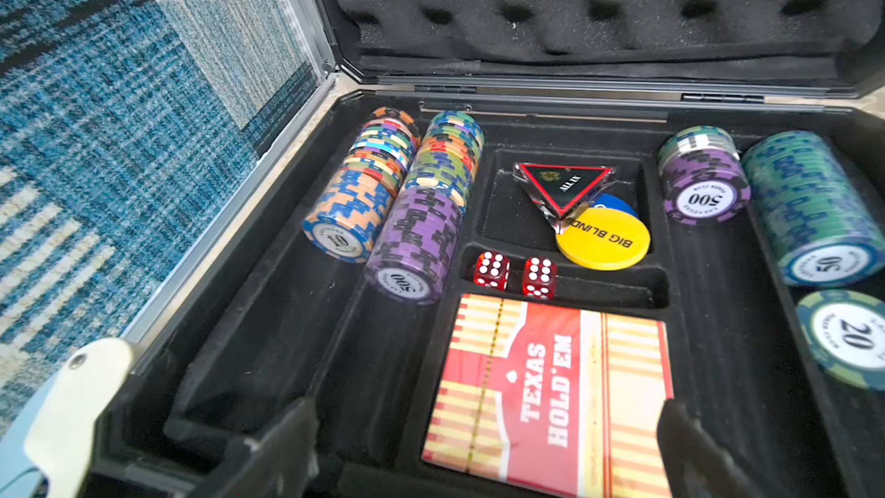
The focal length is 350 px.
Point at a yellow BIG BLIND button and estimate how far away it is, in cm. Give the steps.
Position in the image: (603, 238)
Opposite edges: (568, 226), (645, 254)
Size in pixels = sqrt((645 - 568)**2 + (254 - 226)**2) = 82 px
Actual size ~ 4.0 cm
Depth = focal length * actual size / size in pixels = 350 * 4.0 / 82 = 17.1 cm
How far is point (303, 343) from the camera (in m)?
0.173
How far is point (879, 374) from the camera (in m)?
0.135
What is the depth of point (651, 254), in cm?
17.3
